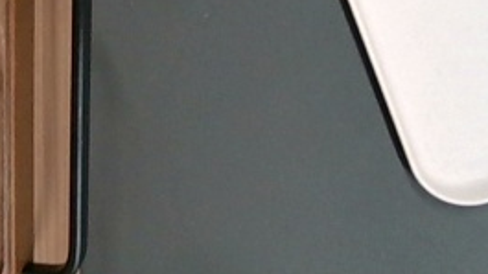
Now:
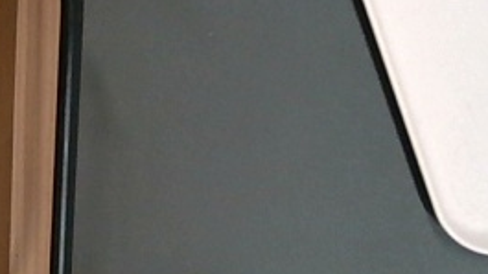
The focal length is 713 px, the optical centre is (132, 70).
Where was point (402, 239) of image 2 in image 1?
[383, 194]
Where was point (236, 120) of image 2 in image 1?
[231, 91]
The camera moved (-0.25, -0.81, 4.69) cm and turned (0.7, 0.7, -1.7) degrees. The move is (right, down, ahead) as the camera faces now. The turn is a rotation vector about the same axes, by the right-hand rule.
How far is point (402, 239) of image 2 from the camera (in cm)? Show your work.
Same point in image 1: (383, 194)
Lens distortion: small
With the camera's turn undone = (383, 194) rotated by (-0.7, -0.7, 1.7) degrees = (370, 210)
Parallax in x = 370 − 402 = -32 px
Pixels from centre = 370 − 132 = 238 px
Depth = (focal length × move right − pixels from centre × move ahead) ÷ parallax = (713 × (-0.25) − 238 × 4.69) ÷ (-32) = (-178.25 − 1116.22) ÷ (-32) = -1294.47 ÷ (-32) = 40.5 cm
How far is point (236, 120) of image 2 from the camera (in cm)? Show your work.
Same point in image 1: (231, 91)
Lens distortion: small
With the camera's turn undone = (231, 91) rotated by (-0.7, -0.7, 1.7) degrees = (221, 102)
Parallax in y = 102 − 120 = -18 px
Pixels from centre = 102 − 70 = 32 px
Depth = (focal length × move down − pixels from centre × move ahead) ÷ parallax = (713 × (-0.81) − 32 × 4.69) ÷ (-18) = (-577.53 − 150.08) ÷ (-18) = -727.61 ÷ (-18) = 40.4 cm
